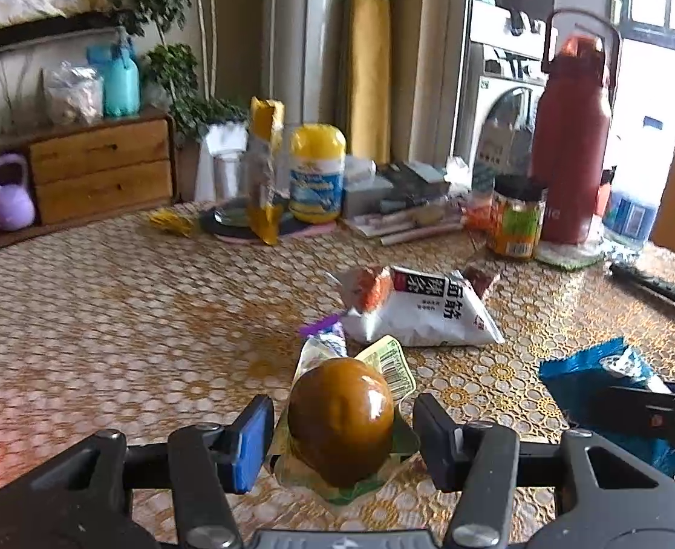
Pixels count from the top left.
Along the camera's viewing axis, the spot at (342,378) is 133 millimetres out.
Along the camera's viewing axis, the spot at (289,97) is 1549 millimetres out.
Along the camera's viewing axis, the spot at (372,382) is 135 millimetres out.
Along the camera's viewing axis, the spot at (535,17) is 1754 millimetres out.
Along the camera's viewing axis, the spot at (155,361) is 300 millimetres out.
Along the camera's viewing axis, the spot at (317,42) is 1459 millimetres out.
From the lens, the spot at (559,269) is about 463 millimetres away.
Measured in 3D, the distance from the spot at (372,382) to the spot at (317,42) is 1578 millimetres.
